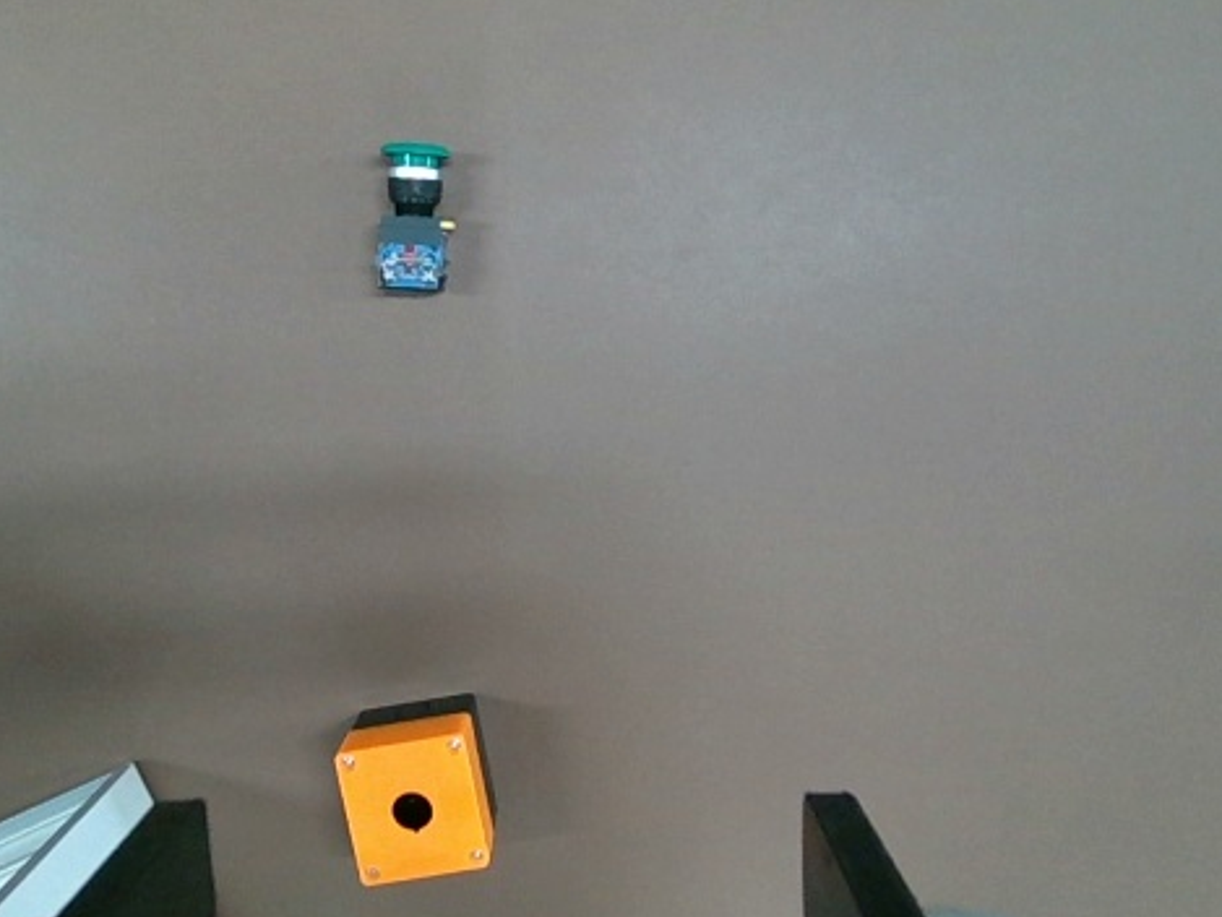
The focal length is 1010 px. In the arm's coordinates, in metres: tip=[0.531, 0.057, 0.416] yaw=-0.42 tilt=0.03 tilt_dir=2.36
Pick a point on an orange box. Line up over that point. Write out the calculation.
Orange box: at (415, 780)
Going straight down, the gripper lands at: (571, 473)
Offset right in the image: about -0.085 m
Offset up in the image: about -0.160 m
Image right, in the arm's axes = (cos(yaw), sin(yaw)) = (cos(-0.42), sin(-0.42)) = (0.913, -0.408)
Image up, in the arm's axes = (-sin(yaw), cos(yaw)) = (0.408, 0.913)
Move = offset right * image right + offset up * image up = -0.085 * (0.913, -0.408) + (-0.160) * (0.408, 0.913) = (-0.143, -0.111) m
New position = tip + move = (0.531, 0.057) + (-0.143, -0.111) = (0.388, -0.054) m
Distance to move = sqrt((-0.143)^2 + (-0.111)^2) = 0.181 m
Already lined up (within 0.02 m)? 0.181 >= 0.02, so no
